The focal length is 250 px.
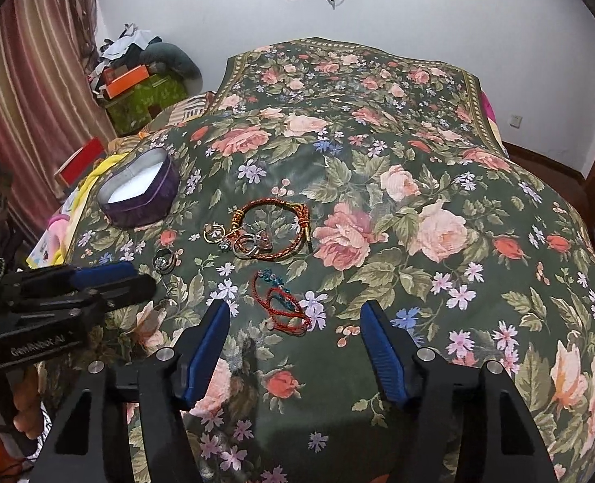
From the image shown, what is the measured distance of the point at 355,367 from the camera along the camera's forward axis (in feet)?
0.354

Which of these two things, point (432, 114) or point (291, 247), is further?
point (432, 114)

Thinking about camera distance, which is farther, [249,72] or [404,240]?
[249,72]

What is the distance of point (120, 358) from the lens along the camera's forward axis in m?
0.131

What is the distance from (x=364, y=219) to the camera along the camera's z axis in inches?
7.25

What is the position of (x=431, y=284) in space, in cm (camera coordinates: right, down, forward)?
(7.0, 2.2, 11.7)

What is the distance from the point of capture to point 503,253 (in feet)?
0.341

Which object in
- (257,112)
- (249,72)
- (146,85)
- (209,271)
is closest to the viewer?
(209,271)

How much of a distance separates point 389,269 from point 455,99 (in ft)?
2.058

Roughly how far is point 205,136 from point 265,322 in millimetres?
228

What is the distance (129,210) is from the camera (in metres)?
0.196

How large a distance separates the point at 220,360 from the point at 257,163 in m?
0.162

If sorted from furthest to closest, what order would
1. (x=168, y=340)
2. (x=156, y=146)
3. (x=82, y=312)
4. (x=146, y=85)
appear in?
(x=146, y=85) > (x=156, y=146) > (x=168, y=340) > (x=82, y=312)

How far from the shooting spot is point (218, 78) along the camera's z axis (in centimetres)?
136.3

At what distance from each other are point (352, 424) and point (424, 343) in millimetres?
48

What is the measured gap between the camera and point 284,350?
13.5 centimetres

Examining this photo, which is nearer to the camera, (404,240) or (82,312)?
(82,312)

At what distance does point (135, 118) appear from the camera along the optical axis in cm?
120.9

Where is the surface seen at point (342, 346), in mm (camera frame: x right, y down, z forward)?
(24, 55, 121)

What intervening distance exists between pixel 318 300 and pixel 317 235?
0.172ft

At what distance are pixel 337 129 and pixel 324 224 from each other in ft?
0.408

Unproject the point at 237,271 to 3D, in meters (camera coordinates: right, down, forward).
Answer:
(-0.042, 0.022, 0.174)

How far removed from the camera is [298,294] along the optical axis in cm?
16.0
